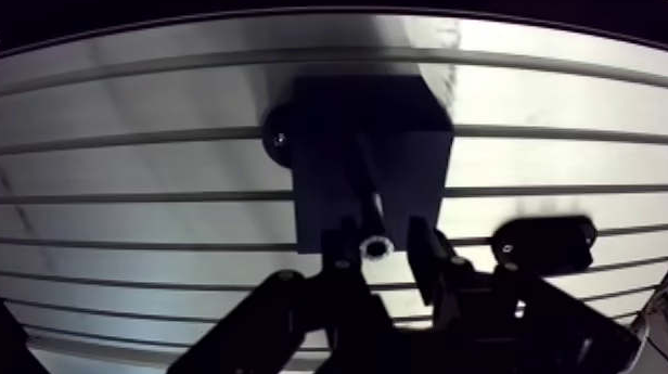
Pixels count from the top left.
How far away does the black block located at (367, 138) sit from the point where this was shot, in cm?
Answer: roughly 18.7 cm
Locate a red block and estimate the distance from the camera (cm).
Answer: I don't see the red block anywhere in the frame.
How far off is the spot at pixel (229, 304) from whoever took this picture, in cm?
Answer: roughly 35.8 cm
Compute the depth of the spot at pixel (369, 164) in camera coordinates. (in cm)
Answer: roughly 19.1 cm
